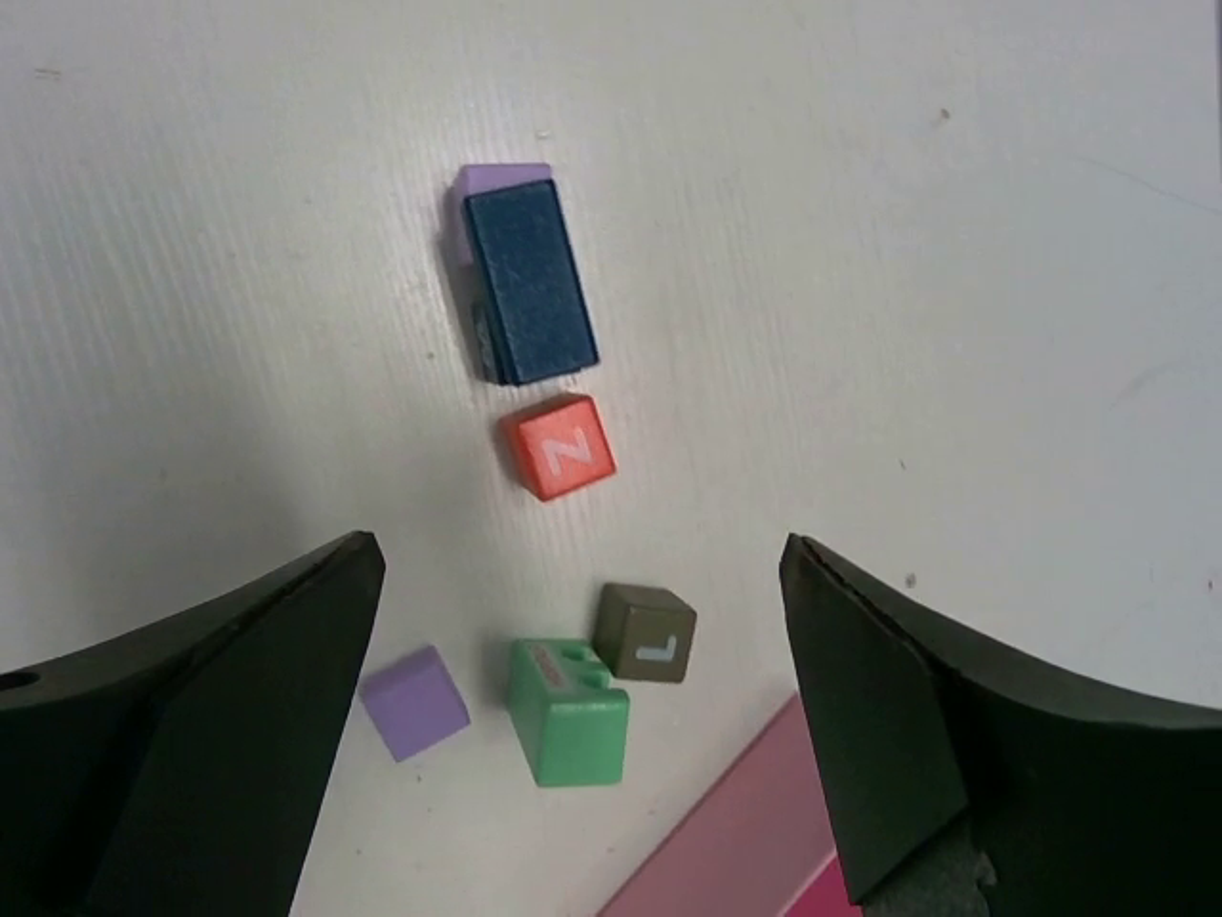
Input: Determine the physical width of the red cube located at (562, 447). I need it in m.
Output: 0.03 m.
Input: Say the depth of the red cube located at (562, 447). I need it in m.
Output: 0.26 m.
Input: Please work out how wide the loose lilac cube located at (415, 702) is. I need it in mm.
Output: 30 mm.
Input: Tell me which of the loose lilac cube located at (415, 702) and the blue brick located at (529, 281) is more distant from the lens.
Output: The loose lilac cube.
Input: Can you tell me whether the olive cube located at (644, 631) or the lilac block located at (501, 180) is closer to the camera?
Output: The lilac block.
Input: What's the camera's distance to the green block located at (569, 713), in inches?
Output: 9 in.
